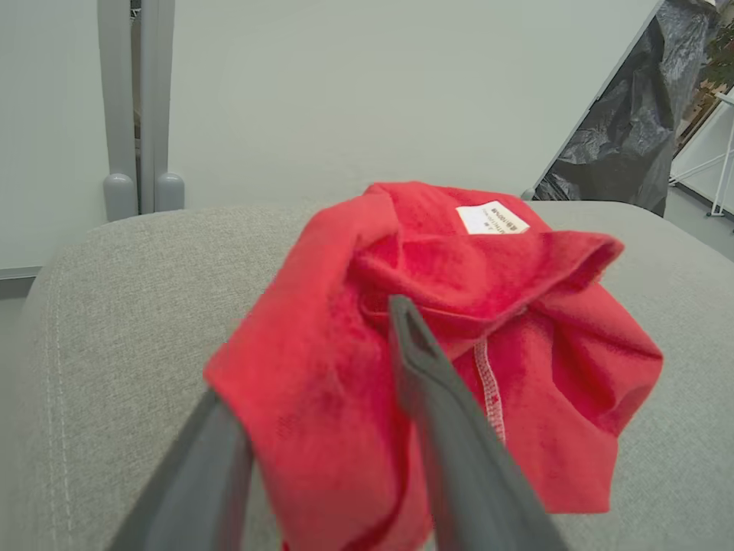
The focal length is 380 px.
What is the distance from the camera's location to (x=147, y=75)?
17.50 inches

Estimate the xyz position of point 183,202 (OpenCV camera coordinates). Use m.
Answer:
(-0.296, -0.118, 0.577)

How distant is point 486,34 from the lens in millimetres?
681

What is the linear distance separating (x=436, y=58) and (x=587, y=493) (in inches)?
26.68

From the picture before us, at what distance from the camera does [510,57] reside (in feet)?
2.46

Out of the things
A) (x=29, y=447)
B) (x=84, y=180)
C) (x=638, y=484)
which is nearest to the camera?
(x=29, y=447)

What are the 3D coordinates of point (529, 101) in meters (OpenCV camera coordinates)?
(0.358, -0.386, 0.869)

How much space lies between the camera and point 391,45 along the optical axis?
1.958 feet

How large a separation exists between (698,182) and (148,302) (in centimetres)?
436.7

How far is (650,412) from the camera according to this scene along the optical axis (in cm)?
30.0

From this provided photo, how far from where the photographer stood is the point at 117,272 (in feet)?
0.79

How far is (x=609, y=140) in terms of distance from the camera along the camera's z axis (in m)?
1.23

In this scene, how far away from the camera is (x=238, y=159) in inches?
23.24

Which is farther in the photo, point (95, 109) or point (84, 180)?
point (84, 180)

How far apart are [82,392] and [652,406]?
0.39 metres

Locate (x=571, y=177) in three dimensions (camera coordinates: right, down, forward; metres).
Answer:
(0.652, -0.315, 1.275)

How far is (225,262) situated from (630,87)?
1.38 m

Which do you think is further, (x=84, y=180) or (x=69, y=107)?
(x=84, y=180)

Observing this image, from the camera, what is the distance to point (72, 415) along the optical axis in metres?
0.18

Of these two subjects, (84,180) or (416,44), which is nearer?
(84,180)

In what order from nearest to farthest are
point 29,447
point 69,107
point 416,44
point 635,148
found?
point 29,447, point 69,107, point 416,44, point 635,148

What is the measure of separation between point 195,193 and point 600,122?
1.22 m

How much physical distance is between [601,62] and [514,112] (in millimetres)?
252
